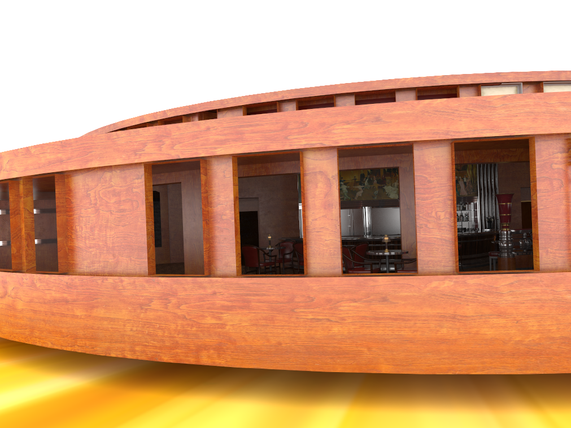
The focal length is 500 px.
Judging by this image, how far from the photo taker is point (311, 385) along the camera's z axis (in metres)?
6.49

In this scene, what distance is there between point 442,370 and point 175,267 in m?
10.3

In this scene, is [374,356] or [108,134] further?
[108,134]

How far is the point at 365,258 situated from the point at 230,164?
305cm

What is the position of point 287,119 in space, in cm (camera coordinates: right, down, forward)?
(2, -107, 573)

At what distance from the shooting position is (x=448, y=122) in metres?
5.38

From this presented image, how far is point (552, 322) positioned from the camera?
17.3 feet

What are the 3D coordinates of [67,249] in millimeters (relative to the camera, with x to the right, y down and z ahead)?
(-3197, 518, 7340)

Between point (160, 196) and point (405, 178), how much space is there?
990cm

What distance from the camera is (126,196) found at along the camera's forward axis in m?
6.77

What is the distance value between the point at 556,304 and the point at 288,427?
309cm

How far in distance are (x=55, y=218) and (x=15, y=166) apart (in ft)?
20.8

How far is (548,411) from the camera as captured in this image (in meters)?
5.36

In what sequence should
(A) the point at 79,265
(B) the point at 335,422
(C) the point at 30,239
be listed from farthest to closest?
1. (C) the point at 30,239
2. (A) the point at 79,265
3. (B) the point at 335,422

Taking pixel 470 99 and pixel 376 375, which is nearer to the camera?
pixel 470 99

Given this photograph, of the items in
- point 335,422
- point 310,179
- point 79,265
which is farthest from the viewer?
point 79,265

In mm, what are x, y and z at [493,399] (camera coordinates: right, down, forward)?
(2400, 2142, 5756)

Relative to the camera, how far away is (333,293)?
5.60 metres

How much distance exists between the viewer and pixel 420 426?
201 inches

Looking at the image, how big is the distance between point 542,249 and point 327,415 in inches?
117

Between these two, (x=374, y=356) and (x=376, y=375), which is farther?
(x=376, y=375)

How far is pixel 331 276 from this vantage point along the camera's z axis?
5821mm

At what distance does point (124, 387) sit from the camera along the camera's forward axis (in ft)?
22.0
